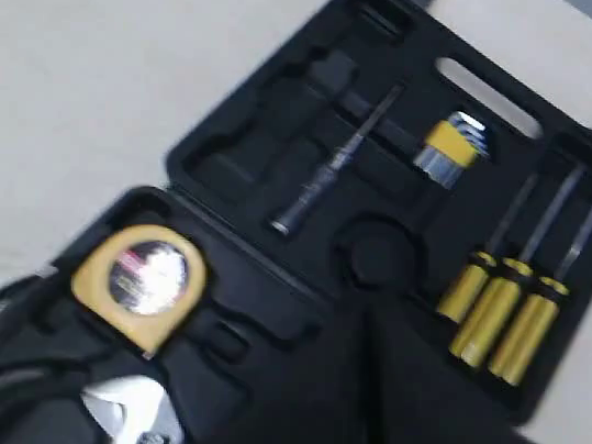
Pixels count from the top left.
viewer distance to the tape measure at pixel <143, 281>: 29.5 centimetres
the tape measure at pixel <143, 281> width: 6.1 centimetres
